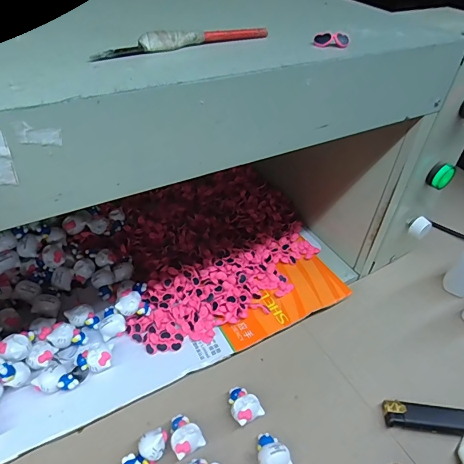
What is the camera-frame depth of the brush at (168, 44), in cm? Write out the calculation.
Edges: (91, 56), (268, 31)
Physical span across the line of sight ≈ 11.0 cm
Span in pixels = √((268 − 91)² + (56 − 31)²) = 179 px
Focal length ≈ 380 px
Distance = focal length × physical span / span in pixels = 380 × 11.0 / 179 = 23.4 cm
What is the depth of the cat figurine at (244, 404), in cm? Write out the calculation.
Edges: (234, 387), (252, 420)
Physical span across the line of sight ≈ 3.4 cm
Span in pixels = √((252 − 234)² + (420 − 387)²) = 38 px
Distance = focal length × physical span / span in pixels = 380 × 3.4 / 38 = 34.0 cm
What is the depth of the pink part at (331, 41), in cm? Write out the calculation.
Edges: (313, 40), (349, 40)
Physical span across the line of sight ≈ 2.4 cm
Span in pixels = 349 − 313 = 36 px
Distance = focal length × physical span / span in pixels = 380 × 2.4 / 36 = 25.3 cm
